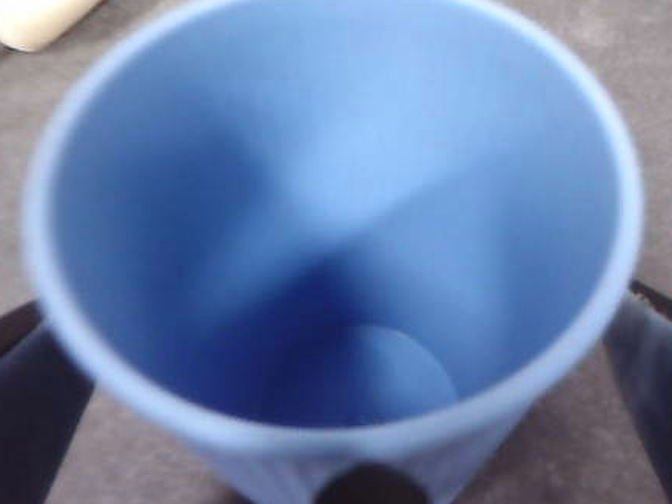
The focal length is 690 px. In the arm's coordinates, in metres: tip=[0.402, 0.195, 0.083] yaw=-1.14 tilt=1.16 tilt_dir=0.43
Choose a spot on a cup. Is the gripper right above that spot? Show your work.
Cup: pixel (333, 247)
Where the gripper would land: (356, 408)
Error right in the picture ≈ -0.007 m
Error up in the picture ≈ 0.022 m
Picture right, in the arm's axes = (cos(yaw), sin(yaw)) = (cos(-1.14), sin(-1.14)) = (0.418, -0.909)
Picture up, in the arm's axes = (-sin(yaw), cos(yaw)) = (0.909, 0.418)
Move = error right * picture right + error up * picture up = -0.007 * (0.418, -0.909) + 0.022 * (0.909, 0.418) = (0.017, 0.016) m
New position = tip + move = (0.402, 0.195) + (0.017, 0.016) = (0.419, 0.211) m
Distance to move = sqrt(0.017^2 + 0.016^2) = 0.023 m
Lined up (within 0.02 m)? 0.023 >= 0.02, so no
